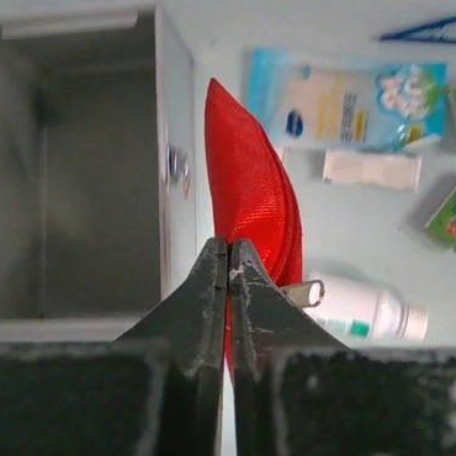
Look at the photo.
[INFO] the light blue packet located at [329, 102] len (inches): 7.0
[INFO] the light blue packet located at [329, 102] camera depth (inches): 19.0
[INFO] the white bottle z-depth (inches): 16.8
